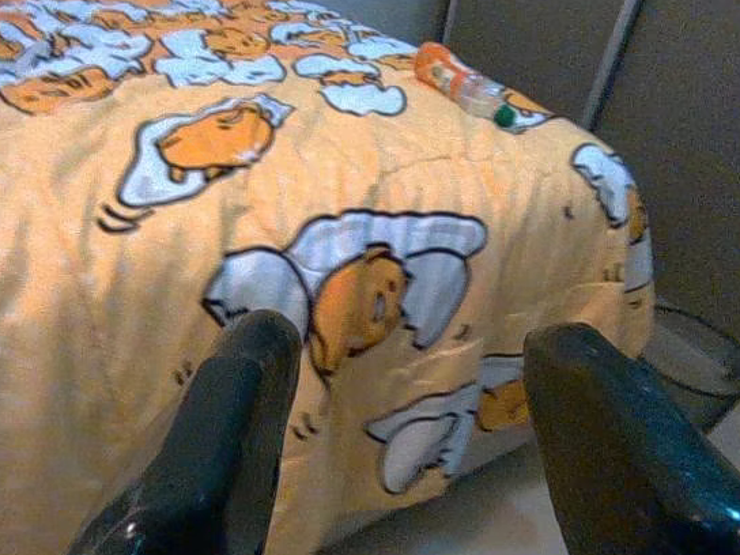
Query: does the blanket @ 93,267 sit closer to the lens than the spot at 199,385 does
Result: nope
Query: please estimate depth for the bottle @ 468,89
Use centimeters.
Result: 75.9 centimeters
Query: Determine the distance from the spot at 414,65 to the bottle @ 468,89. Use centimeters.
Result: 10.2 centimeters
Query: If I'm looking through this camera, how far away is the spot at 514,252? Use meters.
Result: 0.617 meters
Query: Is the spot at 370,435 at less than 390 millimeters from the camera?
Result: nope
